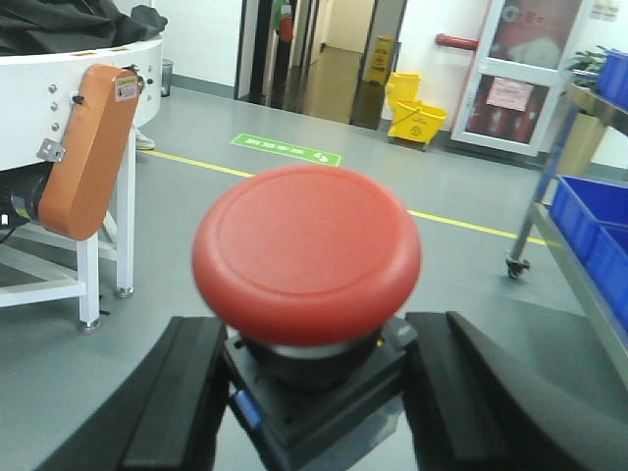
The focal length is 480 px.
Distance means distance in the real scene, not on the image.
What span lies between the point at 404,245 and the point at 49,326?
1733 millimetres

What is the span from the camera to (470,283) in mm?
2203

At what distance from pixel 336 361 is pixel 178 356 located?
34mm

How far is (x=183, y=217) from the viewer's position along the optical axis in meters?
2.33

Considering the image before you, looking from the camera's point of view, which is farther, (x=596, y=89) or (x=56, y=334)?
(x=596, y=89)

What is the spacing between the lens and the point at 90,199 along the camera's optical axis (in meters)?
1.25

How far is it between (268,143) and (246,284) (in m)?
3.51

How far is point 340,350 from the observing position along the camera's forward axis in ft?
0.28

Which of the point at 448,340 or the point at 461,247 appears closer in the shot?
the point at 448,340

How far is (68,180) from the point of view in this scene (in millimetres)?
1199

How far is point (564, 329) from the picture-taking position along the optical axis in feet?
6.56

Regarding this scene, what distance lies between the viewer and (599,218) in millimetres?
2043

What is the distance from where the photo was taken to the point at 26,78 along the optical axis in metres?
1.09

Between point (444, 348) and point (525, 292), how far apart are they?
232.8 centimetres

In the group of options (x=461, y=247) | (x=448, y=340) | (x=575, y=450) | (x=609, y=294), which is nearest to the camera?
(x=575, y=450)

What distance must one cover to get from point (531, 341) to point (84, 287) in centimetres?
161.4

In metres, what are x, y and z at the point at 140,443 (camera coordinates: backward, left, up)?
(-0.077, 0.027, -0.035)

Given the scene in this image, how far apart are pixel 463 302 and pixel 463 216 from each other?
0.97m

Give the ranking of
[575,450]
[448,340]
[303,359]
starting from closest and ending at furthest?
1. [575,450]
2. [303,359]
3. [448,340]

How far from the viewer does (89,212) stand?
1.26 metres

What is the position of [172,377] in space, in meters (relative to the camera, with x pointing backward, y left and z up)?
(-0.093, 0.027, -0.030)

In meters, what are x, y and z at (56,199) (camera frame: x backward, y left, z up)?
(-1.199, 0.625, 0.046)
